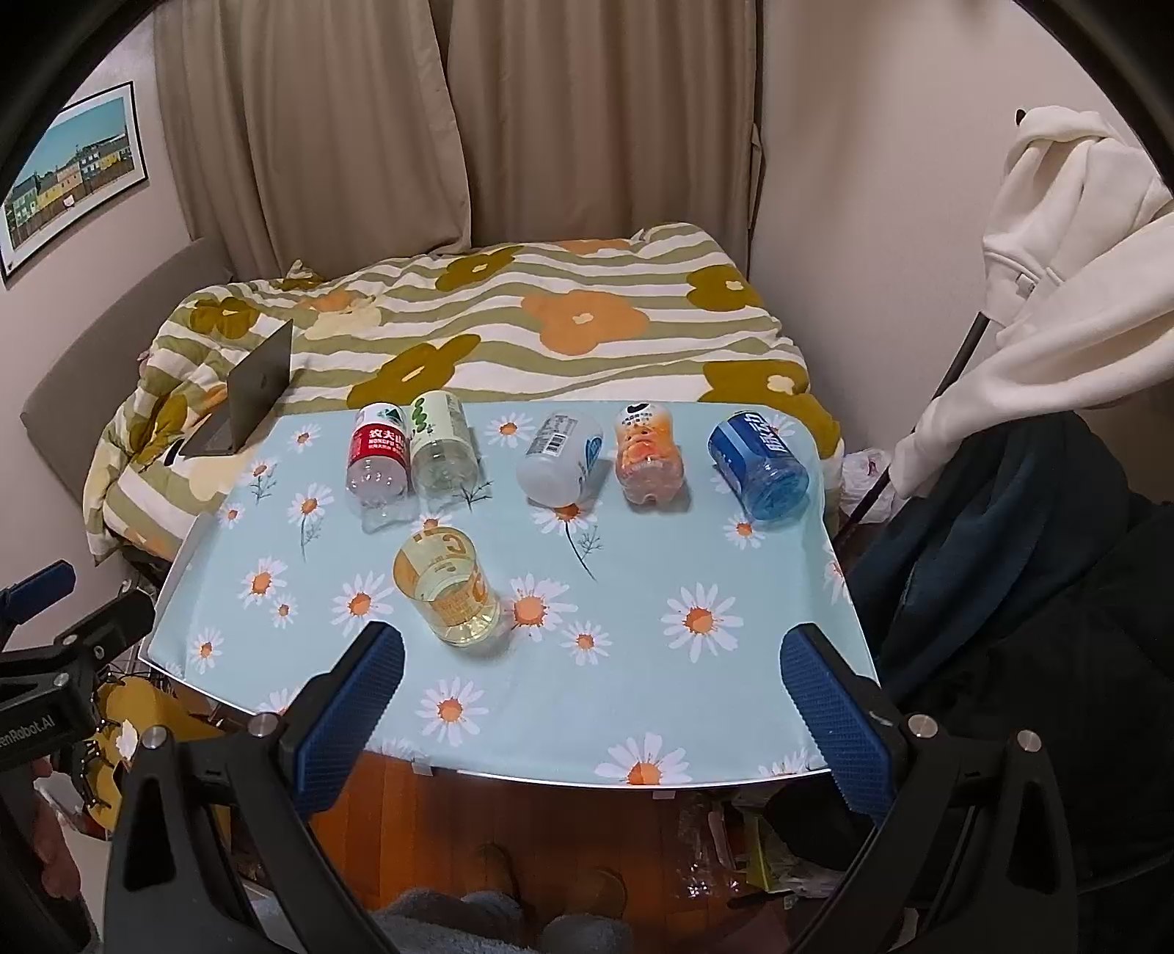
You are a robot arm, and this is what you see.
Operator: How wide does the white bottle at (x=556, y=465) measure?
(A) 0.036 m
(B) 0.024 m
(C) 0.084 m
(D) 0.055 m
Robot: (D) 0.055 m
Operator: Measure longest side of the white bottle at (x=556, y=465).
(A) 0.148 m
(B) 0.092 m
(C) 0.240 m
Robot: (B) 0.092 m
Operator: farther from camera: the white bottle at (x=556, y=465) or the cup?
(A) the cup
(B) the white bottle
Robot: (B) the white bottle
